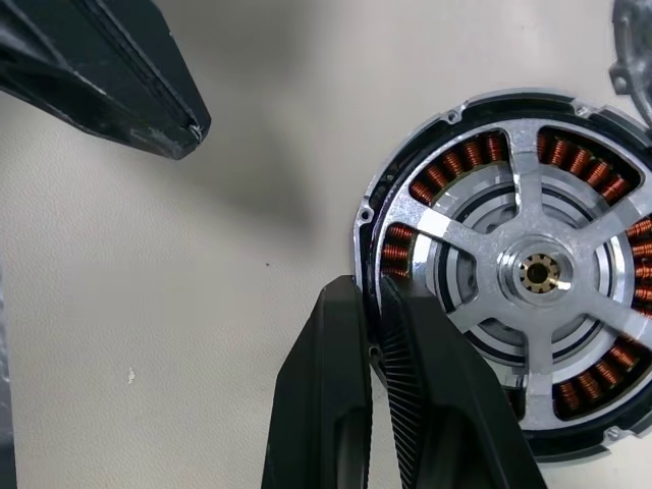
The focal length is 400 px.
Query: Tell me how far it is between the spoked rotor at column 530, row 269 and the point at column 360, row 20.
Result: 0.093m.
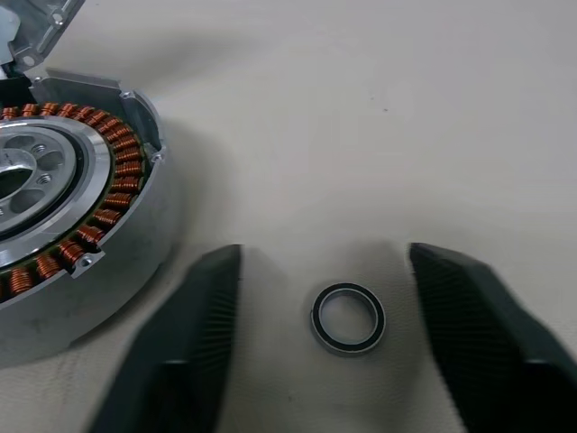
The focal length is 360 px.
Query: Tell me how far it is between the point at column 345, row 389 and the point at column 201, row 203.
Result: 0.073m.
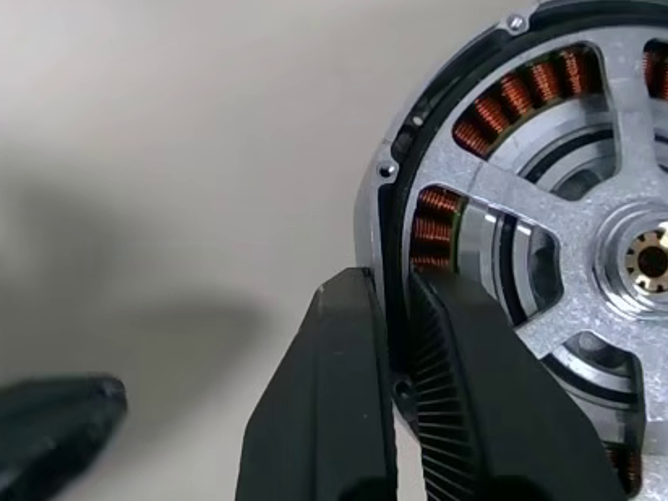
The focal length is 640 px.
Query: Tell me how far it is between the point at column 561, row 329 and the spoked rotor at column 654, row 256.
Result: 0.017m.
